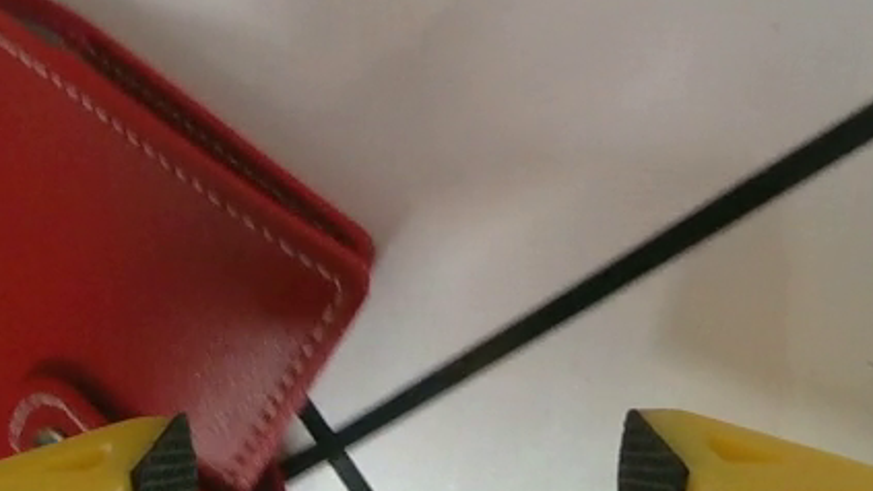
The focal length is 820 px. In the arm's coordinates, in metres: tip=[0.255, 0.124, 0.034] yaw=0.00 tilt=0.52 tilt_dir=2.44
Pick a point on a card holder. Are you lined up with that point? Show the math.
Card holder: at (100, 273)
Spot straight below the gripper: (474, 373)
Offset right in the picture ≈ -0.052 m
Offset up in the picture ≈ 0.015 m
Picture right, in the arm's axes = (cos(yaw), sin(yaw)) = (cos(0.00), sin(0.00)) = (1.000, 0.000)
Picture up, in the arm's axes = (-sin(yaw), cos(yaw)) = (0.000, 1.000)
Move = offset right * picture right + offset up * picture up = -0.052 * (1.000, 0.000) + 0.015 * (0.000, 1.000) = (-0.052, 0.015) m
Target = tip + move = (0.255, 0.124) + (-0.052, 0.015) = (0.203, 0.139) m
Length of the move = sqrt((-0.052)^2 + 0.015^2) = 0.054 m
Lined up (within 0.02 m)? 0.054 >= 0.02, so no
